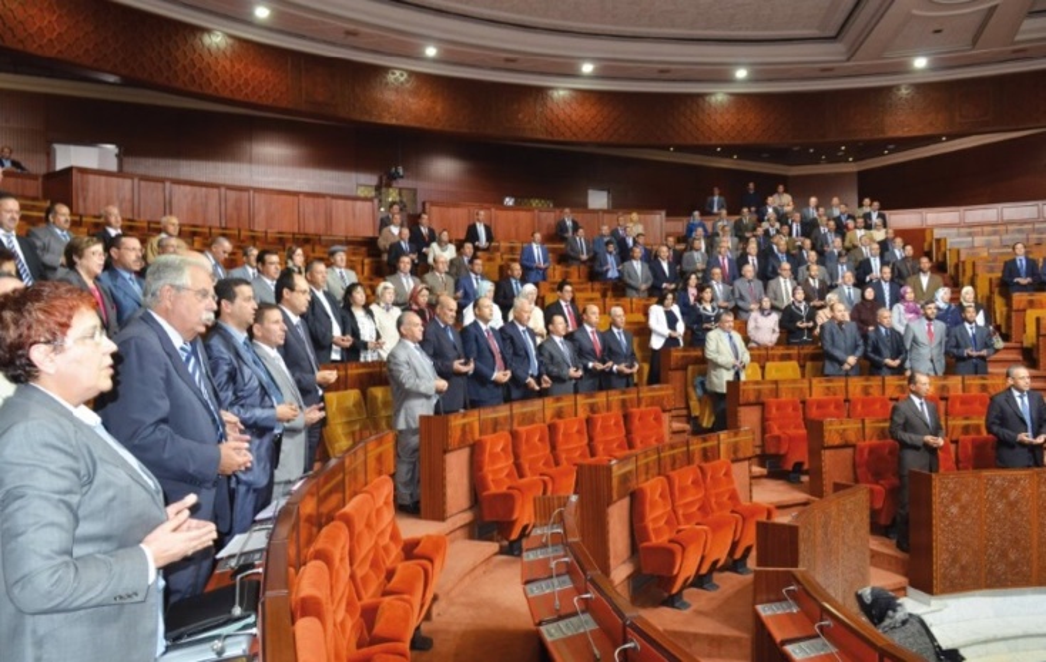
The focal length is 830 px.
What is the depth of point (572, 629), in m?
1.970
